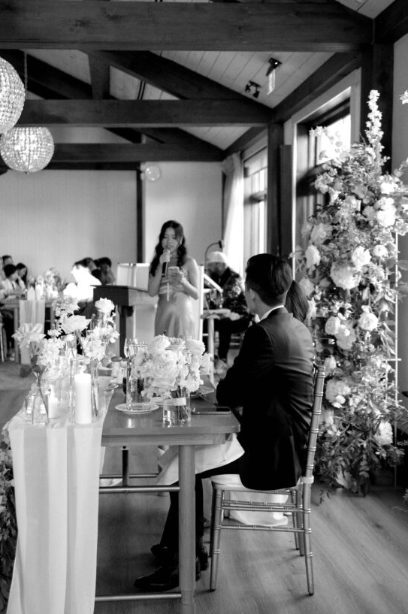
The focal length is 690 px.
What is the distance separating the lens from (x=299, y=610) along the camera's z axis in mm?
2696

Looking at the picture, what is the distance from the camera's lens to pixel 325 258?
3915mm

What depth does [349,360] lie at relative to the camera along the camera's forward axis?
3.98 m

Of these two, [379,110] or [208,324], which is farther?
[208,324]

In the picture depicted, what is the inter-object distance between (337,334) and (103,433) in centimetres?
183

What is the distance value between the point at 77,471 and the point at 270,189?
554 centimetres

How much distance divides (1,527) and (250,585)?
3.48ft

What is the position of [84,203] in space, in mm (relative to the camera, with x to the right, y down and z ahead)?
(-2271, -1972, 13021)

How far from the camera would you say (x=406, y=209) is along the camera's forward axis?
3798 mm

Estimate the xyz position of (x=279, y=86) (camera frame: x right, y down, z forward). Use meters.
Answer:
(0.75, -2.21, 6.89)

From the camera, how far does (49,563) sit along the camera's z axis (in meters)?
2.36

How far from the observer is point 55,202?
12958mm

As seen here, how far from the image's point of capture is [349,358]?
13.1 ft

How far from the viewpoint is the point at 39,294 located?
8.60m

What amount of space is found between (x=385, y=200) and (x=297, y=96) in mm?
3306

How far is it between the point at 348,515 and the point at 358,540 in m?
0.33

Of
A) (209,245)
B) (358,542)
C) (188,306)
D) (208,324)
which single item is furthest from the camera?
(209,245)

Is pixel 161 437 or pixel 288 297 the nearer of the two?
pixel 161 437

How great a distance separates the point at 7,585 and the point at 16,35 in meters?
3.55

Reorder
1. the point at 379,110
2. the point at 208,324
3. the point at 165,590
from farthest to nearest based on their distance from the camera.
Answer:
1. the point at 208,324
2. the point at 379,110
3. the point at 165,590

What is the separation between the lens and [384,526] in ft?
11.6

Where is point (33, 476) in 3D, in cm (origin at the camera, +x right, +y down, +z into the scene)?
(-59, 58, 237)

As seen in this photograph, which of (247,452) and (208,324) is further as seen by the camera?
(208,324)
